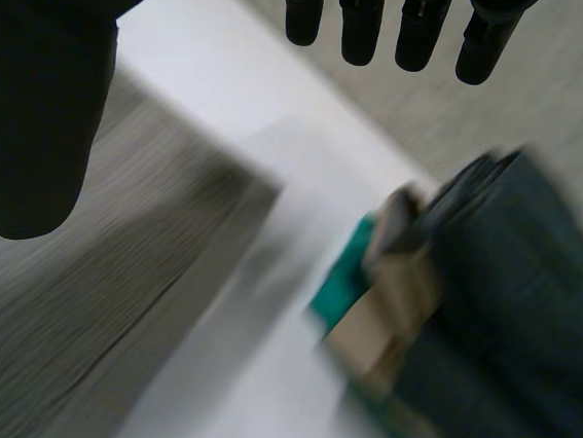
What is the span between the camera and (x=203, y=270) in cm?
24.4

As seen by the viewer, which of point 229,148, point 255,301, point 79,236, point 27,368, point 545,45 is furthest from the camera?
point 545,45

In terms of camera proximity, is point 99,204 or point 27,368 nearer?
point 27,368

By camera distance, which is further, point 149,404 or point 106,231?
point 106,231

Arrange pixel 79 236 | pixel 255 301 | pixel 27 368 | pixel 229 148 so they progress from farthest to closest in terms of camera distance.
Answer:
1. pixel 229 148
2. pixel 255 301
3. pixel 79 236
4. pixel 27 368

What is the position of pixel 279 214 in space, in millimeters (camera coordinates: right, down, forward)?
(-10, -4, 336)

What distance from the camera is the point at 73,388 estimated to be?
0.163 metres

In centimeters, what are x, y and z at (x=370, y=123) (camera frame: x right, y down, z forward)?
(11.8, -14.3, 60.4)

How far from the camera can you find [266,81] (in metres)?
0.522

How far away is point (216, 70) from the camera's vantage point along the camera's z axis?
438 mm

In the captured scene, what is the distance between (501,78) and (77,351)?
1.840ft

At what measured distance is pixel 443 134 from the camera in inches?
22.64

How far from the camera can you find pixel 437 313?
0.639ft

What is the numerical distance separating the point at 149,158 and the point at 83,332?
5.23 inches

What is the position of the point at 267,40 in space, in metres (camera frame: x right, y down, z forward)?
(-0.036, -0.270, 0.602)

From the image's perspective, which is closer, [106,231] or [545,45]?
[106,231]

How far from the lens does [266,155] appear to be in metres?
0.388

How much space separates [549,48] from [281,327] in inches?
19.28

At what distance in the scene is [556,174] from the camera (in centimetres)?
54.6

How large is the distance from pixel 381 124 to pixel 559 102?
0.226 meters

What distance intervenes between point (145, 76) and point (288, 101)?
0.228 metres

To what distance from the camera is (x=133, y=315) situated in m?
0.198

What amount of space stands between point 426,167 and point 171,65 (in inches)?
15.43
